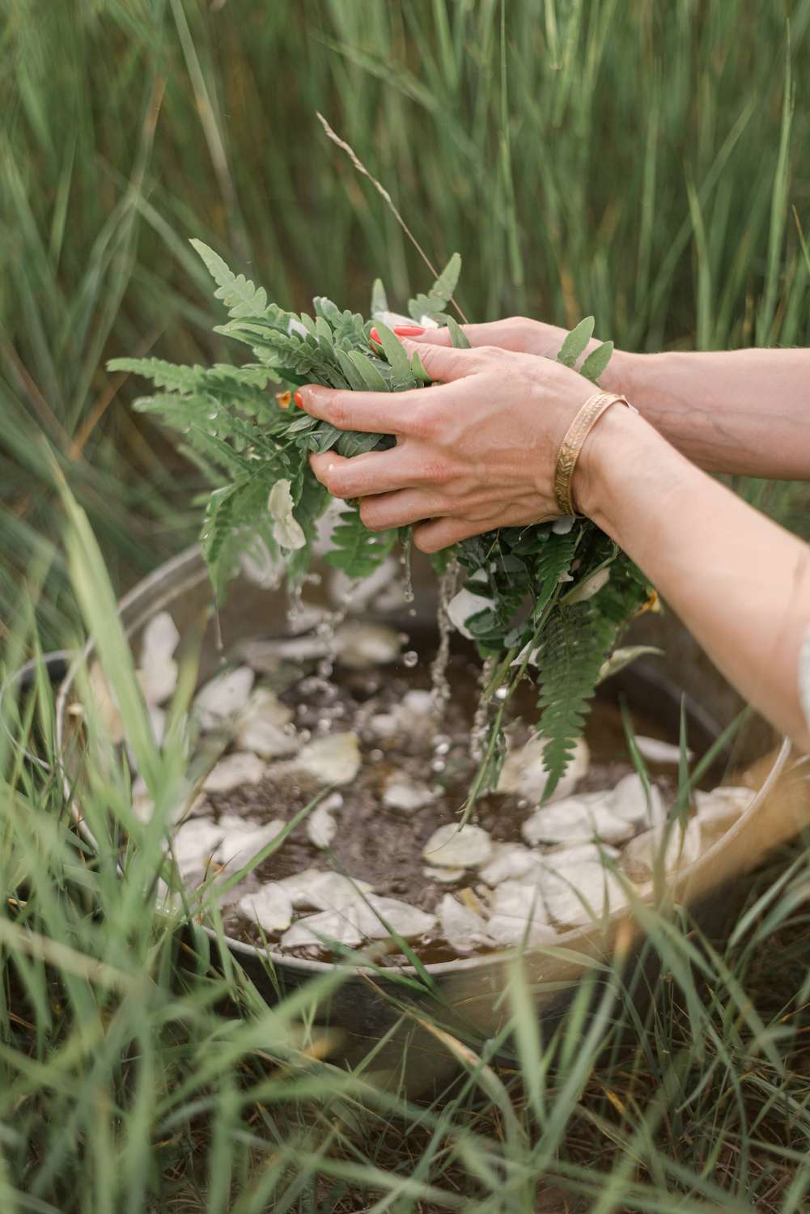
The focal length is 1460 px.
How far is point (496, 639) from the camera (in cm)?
87.2
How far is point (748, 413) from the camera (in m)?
0.832
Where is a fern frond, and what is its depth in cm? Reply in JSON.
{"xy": [569, 680], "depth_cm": 82.9}
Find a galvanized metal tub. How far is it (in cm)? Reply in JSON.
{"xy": [482, 973], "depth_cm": 74.1}
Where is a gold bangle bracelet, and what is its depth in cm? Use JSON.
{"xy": [577, 446], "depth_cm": 74.7}
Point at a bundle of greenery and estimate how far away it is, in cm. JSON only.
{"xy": [284, 503], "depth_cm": 83.8}
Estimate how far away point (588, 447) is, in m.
0.745
